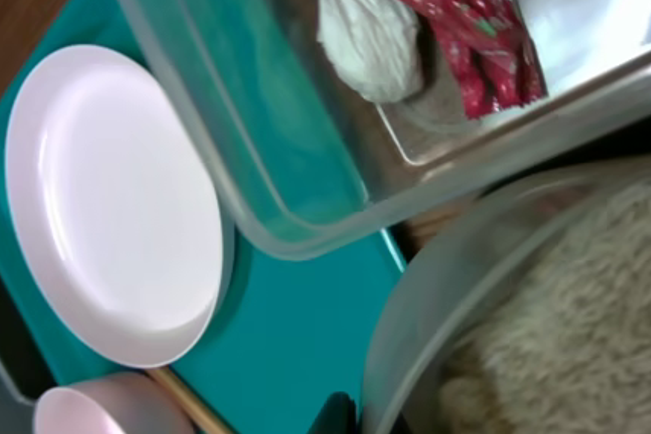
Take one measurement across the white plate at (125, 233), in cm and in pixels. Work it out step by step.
Real size ≈ 18.0 cm
Edge pixels: (36, 67), (187, 349)
Size in pixels = √((187 − 36)² + (349 − 67)²) = 320 px
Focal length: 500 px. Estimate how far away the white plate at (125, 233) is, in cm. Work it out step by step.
Depth = focal length × real size ÷ size in pixels = 500 × 18.0 ÷ 320 = 28.1 cm
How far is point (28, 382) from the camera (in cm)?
37.0
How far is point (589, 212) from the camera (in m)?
0.106
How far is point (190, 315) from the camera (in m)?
0.289
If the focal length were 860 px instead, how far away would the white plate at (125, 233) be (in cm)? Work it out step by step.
Depth = focal length × real size ÷ size in pixels = 860 × 18.0 ÷ 320 = 48.4 cm
